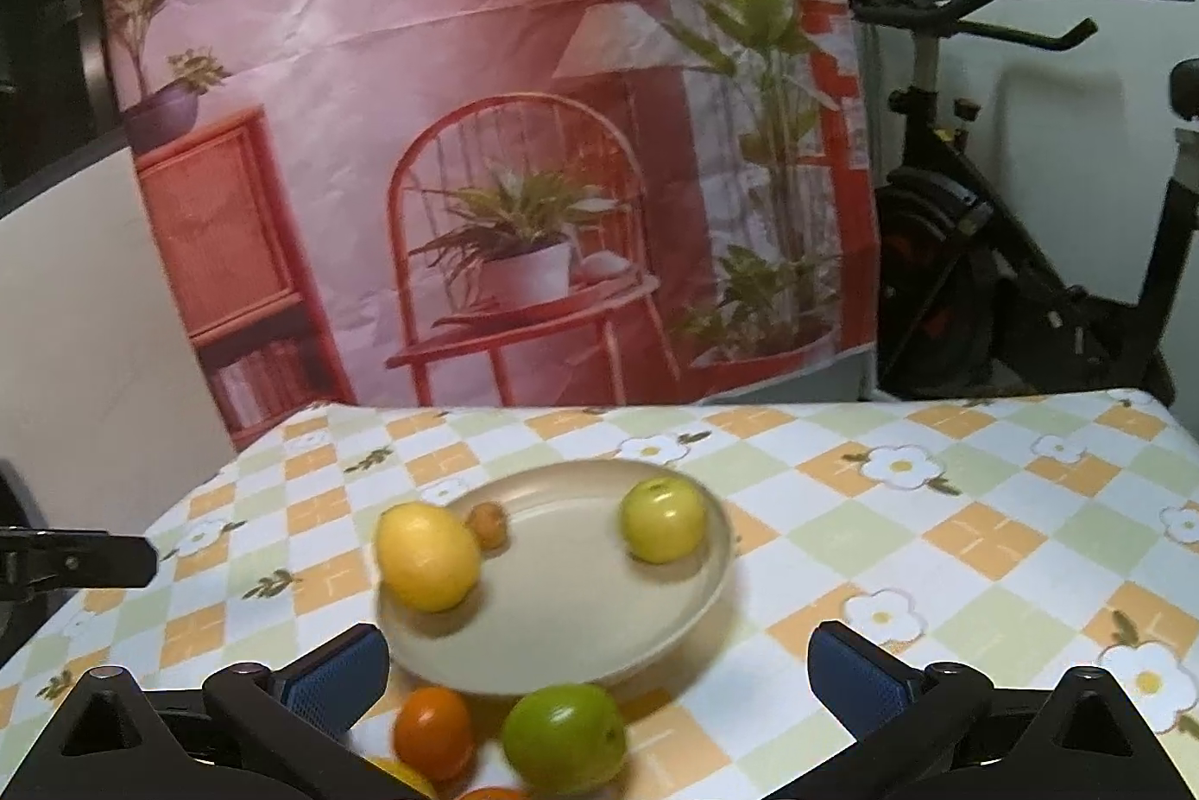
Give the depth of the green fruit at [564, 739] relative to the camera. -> 216 mm
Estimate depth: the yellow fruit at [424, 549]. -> 325 mm
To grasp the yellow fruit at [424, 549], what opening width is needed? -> 56 mm
